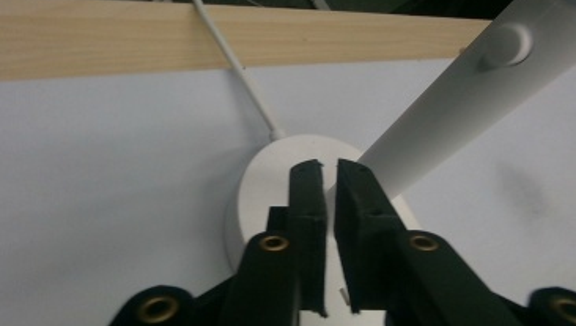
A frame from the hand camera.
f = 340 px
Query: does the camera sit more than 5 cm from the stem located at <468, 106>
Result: Yes.
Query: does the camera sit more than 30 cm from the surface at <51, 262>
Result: No.
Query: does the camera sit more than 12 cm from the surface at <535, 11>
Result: No.
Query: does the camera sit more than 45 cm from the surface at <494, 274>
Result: No.
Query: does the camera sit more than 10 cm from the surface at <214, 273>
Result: Yes.
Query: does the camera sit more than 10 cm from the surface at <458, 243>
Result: Yes.
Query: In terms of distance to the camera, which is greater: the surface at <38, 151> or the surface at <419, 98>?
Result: The surface at <38, 151>.
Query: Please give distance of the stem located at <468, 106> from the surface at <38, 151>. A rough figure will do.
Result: Around 19 cm.
